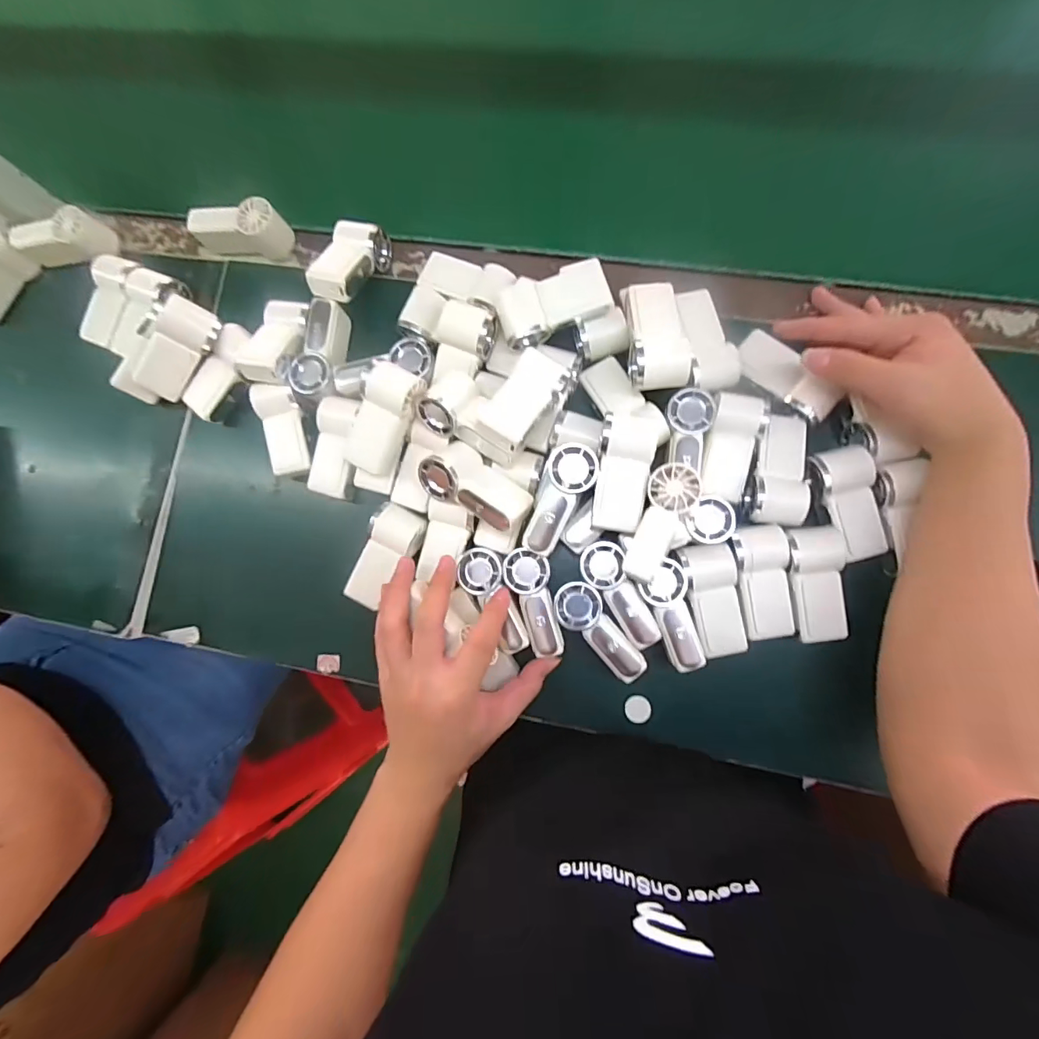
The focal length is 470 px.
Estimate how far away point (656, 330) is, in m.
0.378
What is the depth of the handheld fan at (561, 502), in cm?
38.8
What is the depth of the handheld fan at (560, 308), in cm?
41.1
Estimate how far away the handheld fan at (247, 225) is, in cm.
47.6
